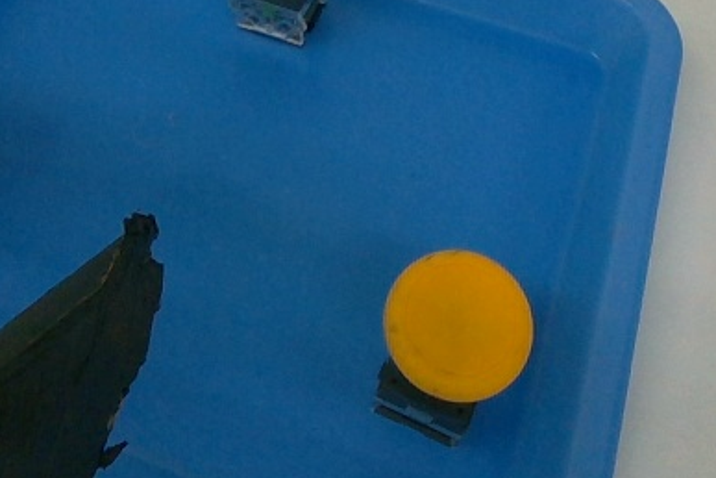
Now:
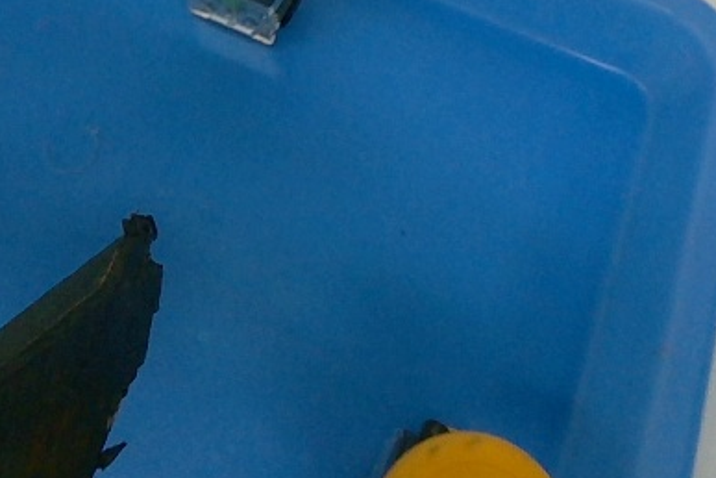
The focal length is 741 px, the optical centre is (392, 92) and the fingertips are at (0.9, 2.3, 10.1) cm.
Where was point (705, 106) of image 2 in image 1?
[642, 65]
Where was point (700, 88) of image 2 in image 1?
[639, 52]
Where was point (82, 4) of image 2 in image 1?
[153, 26]
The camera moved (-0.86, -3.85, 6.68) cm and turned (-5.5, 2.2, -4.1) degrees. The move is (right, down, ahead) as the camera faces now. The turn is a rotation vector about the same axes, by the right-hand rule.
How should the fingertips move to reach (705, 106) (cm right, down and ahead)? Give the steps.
Same point in image 1: (642, 65)
Lens distortion: small
Corrected for the turn = (642, 65) rotated by (5.5, -2.2, 4.1) degrees = (616, 11)
Disparity in y = 11 - 106 = -95 px
Pixels from centre = 11 - 92 = -81 px
Depth = (focal length * move down - pixels from centre * move ahead) / disparity = (741 * (-3.85) - (-81) * 6.68) / (-95) = (-2852.85 - (-541.08)) / (-95) = -2311.77 / (-95) = 24.3 cm
Right of the camera = (x - centre x) * depth / focal length = (705 - 392) * 24.3 / 741 = 10.3 cm
Down from the camera = (y - centre y) * depth / focal length = (106 - 92) * 24.3 / 741 = 0.5 cm
Offset = (right, down, depth) - fingertips = (10.3, 0.5, 24.3) - (0.9, 2.3, 10.1) = (9.4, -1.8, 14.2) cm
Would the fingertips close on that exact spot? no
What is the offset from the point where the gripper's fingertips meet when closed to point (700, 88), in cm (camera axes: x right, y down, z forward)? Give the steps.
Same point in image 1: (639, 52)
Lens distortion: small
Corrected for the turn = (639, 52) rotated by (5.5, -2.2, 4.1) degrees = (615, -2)
Disparity in y = -2 - 88 = -90 px
Pixels from centre = -2 - 92 = -94 px
Depth = (focal length * move down - pixels from centre * move ahead) / disparity = (741 * (-3.85) - (-94) * 6.68) / (-90) = (-2852.85 - (-627.92)) / (-90) = -2224.93 / (-90) = 24.7 cm
Right of the camera = (x - centre x) * depth / focal length = (700 - 392) * 24.7 / 741 = 10.3 cm
Down from the camera = (y - centre y) * depth / focal length = (88 - 92) * 24.7 / 741 = -0.1 cm
Offset = (right, down, depth) - fingertips = (10.3, -0.1, 24.7) - (0.9, 2.3, 10.1) = (9.4, -2.4, 14.6) cm
Would the fingertips close on that exact spot? no
